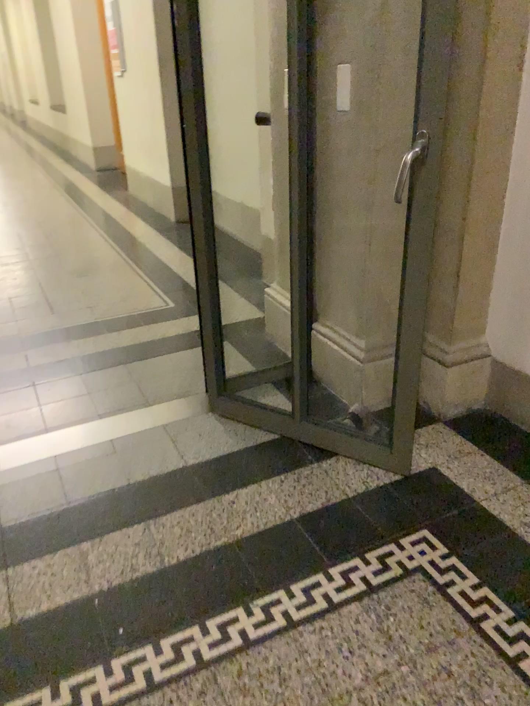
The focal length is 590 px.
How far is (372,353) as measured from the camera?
7.45ft

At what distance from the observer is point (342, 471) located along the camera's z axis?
1.98 m

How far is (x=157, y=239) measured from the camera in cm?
498

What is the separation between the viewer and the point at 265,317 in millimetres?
2957

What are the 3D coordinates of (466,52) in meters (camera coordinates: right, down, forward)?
(0.64, -0.92, 1.85)

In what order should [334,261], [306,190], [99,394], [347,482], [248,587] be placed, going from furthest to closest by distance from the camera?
[99,394]
[334,261]
[347,482]
[306,190]
[248,587]

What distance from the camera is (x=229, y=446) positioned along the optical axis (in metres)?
2.14

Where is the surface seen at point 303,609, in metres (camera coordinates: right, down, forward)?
(0.10, 0.67, 1.48)

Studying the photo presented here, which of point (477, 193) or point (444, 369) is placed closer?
point (477, 193)

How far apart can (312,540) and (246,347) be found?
1.29 m

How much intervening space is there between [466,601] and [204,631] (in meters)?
0.66

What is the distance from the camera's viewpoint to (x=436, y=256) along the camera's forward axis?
210cm

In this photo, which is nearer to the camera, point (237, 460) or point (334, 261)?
point (237, 460)

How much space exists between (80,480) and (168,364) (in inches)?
34.1

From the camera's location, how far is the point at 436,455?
2055 mm

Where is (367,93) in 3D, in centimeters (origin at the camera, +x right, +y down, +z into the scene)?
(34, -82, 191)

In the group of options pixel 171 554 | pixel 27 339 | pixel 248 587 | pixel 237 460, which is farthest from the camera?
pixel 27 339

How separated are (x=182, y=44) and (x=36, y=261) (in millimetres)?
2950

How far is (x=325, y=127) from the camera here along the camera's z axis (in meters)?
2.05

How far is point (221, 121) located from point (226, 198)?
1.88ft

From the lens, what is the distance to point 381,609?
1.48 meters

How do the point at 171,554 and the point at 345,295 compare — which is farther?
the point at 345,295

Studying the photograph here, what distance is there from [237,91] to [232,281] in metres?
1.51
